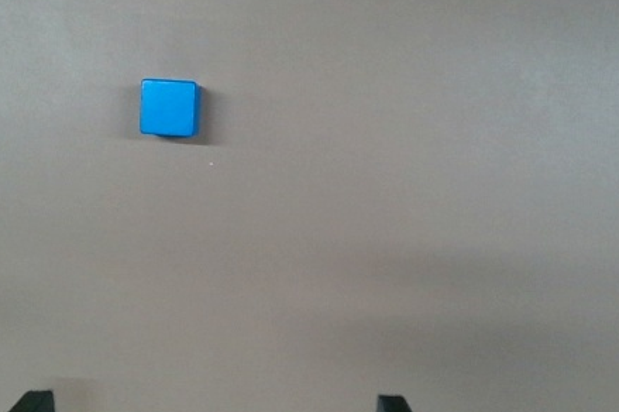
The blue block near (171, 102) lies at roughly 50 cm from the camera.
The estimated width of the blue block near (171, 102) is 5 cm.
